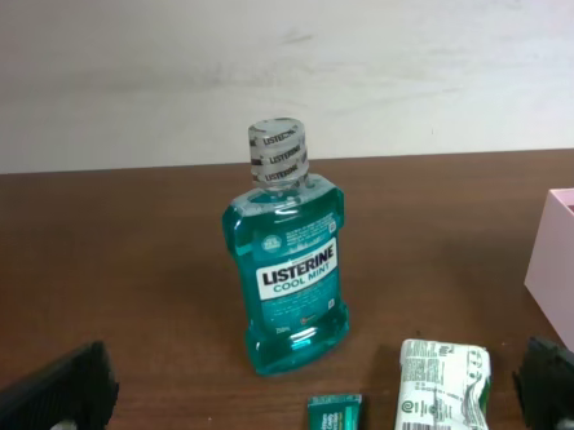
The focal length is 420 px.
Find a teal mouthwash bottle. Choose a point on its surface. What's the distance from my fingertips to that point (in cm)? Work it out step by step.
Where the fingertips would meet: at (315, 361), depth ~ 9.5 cm
Teal mouthwash bottle: at (285, 217), depth ~ 23.8 cm
Ahead = object depth - fingertip depth = 23.8 - 9.5 = 14.3 cm
Right of the fingertips ~ -1.8 cm
Down from the fingertips ~ -3.1 cm
Total distance = sqrt(ahead**2 + right**2 + down**2) = sqrt(14.3**2 + (-1.8)**2 + (-3.1)**2) = 14.7 cm
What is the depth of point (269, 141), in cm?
22.3
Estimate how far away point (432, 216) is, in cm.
47.0
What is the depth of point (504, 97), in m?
0.58
